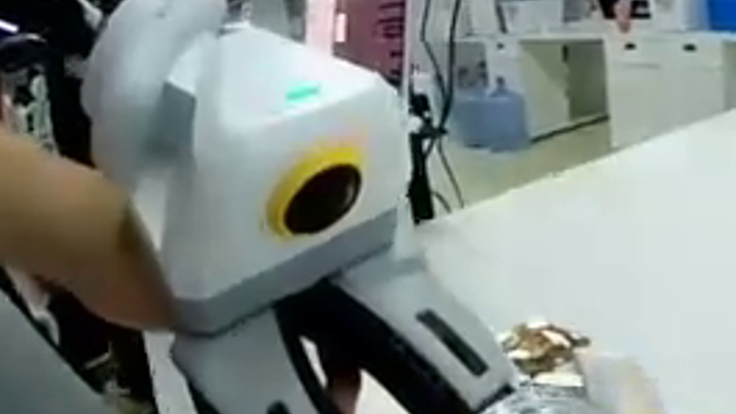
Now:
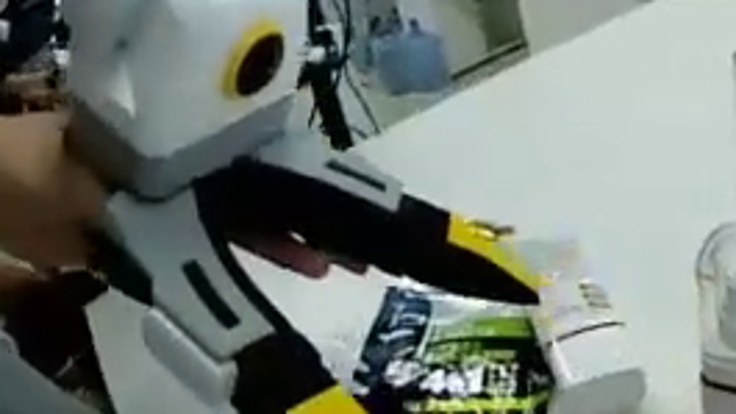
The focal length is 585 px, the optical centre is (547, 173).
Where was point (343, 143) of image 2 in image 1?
[424, 215]
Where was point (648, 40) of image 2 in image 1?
out of view
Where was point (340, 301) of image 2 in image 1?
hidden
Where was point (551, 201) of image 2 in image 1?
[628, 317]
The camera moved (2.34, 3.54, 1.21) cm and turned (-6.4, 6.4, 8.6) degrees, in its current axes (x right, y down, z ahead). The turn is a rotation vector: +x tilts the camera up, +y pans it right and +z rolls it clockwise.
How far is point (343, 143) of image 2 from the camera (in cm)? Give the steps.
In image 1: (424, 215)
Lens distortion: too large to triangulate
Estimated depth ≈ 83.6 cm
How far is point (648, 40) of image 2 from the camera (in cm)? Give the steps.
In image 1: out of view, so can't triangulate
Estimated depth ≈ 89.8 cm
